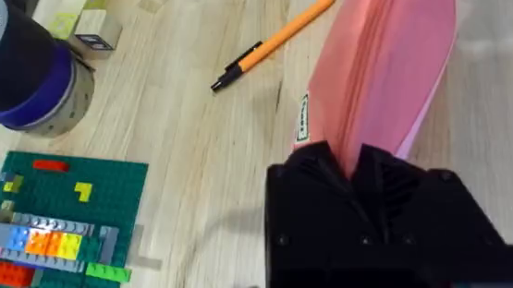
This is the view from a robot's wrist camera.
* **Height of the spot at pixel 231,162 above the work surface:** 0.0 centimetres
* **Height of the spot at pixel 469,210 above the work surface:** 14.2 centimetres
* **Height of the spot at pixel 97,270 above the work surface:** 5.5 centimetres
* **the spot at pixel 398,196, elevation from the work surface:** 13.7 centimetres
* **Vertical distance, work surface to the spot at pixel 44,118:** 2.7 centimetres
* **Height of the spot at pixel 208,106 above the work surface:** 0.0 centimetres
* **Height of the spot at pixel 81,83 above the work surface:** 1.6 centimetres
